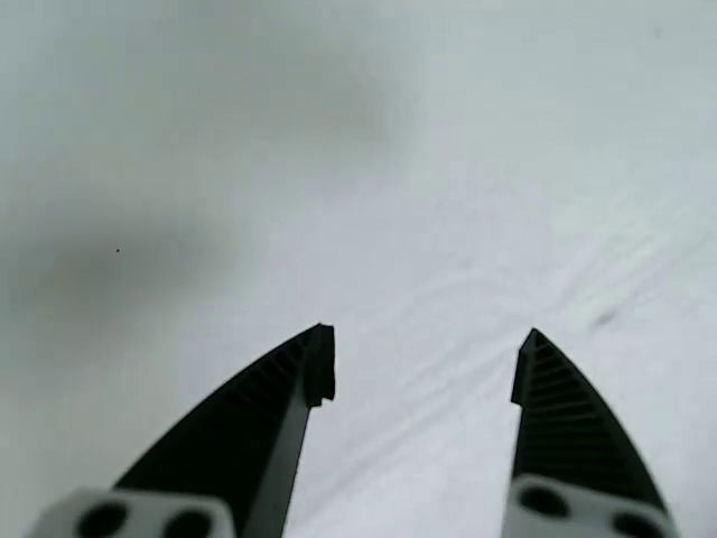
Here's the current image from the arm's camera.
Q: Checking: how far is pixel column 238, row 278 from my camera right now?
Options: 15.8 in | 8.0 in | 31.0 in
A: 8.0 in
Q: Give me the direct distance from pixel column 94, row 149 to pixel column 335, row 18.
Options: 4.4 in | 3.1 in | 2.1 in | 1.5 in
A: 4.4 in
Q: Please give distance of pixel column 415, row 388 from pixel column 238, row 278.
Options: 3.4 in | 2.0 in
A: 3.4 in
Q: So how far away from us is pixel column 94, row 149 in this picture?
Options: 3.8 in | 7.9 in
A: 7.9 in
